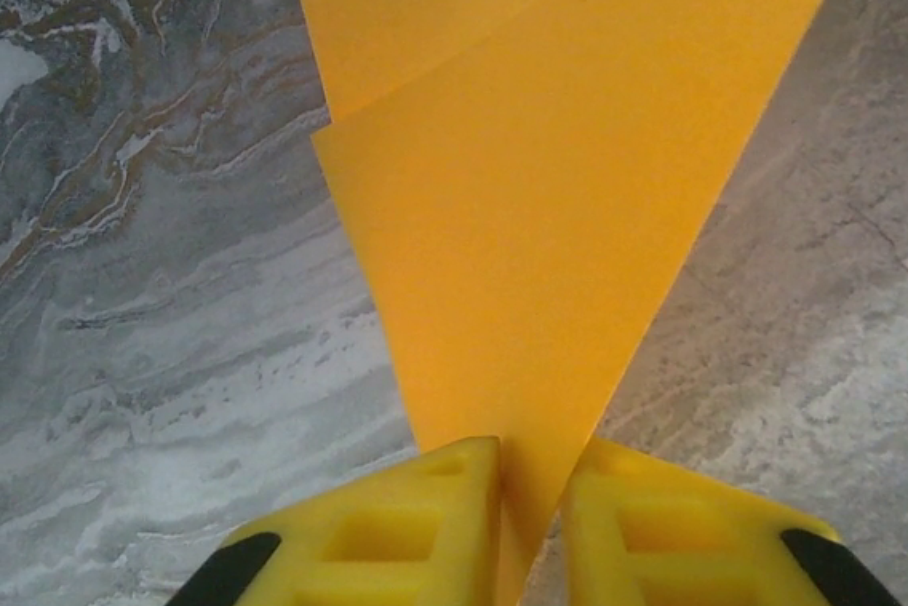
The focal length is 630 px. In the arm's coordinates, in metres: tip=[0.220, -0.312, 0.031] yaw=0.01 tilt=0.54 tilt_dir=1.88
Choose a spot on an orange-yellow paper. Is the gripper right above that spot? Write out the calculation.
Orange-yellow paper: at (553, 40)
Going straight down, the gripper lands at: (526, 470)
Error right in the image ~ 0.004 m
Error up in the image ~ 0.068 m
Image right, in the arm's axes = (cos(yaw), sin(yaw)) = (cos(0.01), sin(0.01)) = (1.000, 0.010)
Image up, in the arm's axes = (-sin(yaw), cos(yaw)) = (-0.010, 1.000)
Move = error right * image right + error up * image up = 0.004 * (1.000, 0.010) + 0.068 * (-0.010, 1.000) = (0.003, 0.068) m
Target = tip + move = (0.220, -0.312) + (0.003, 0.068) = (0.223, -0.244) m
Length of the move = sqrt(0.003**2 + 0.068**2) = 0.068 m
Lined up (within 0.02 m)? 0.068 >= 0.02, so no
